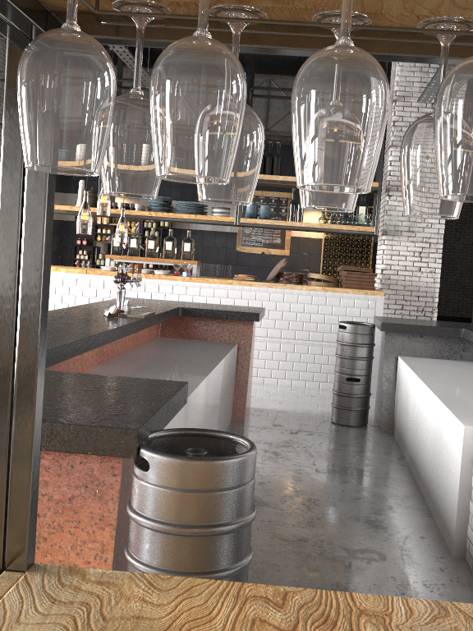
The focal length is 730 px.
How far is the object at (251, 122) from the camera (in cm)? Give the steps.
Opposite edges: (242, 5), (227, 205)
Physical span ≈ 28.7 cm
Span in the image = √((242 - 227)² + (205 - 5)²) = 201 px
Depth = focal length · physical span / span in the image = 730 · 28.7 / 201 = 104.2 cm
